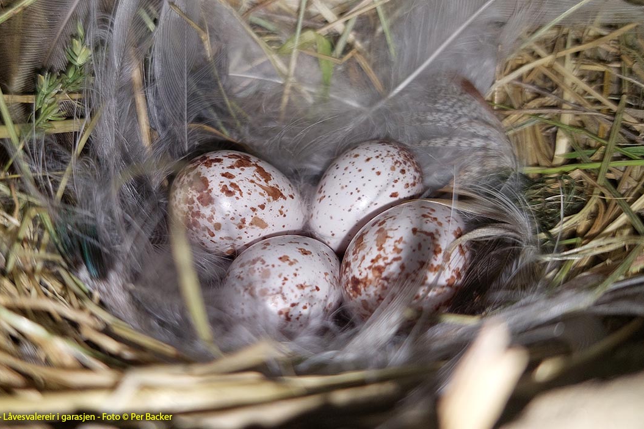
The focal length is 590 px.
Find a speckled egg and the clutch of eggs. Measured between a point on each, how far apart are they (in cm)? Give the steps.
Speckled egg: pixel (235, 201), depth ≈ 7.8 cm
Clutch of eggs: pixel (338, 224), depth ≈ 8.2 cm
Gap across the image ≈ 1.4 cm
Depth gap = 8.2 − 7.8 = 0.4 cm
Straight-line distance = √(gap across the image² + depth gap²) = √(1.4² + 0.4²) = 1.5 cm
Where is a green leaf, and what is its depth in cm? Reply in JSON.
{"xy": [324, 61], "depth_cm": 9.0}
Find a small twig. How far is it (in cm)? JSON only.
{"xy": [296, 36], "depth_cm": 8.8}
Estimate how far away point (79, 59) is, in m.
0.077
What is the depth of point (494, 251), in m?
0.079
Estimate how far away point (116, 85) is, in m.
0.078
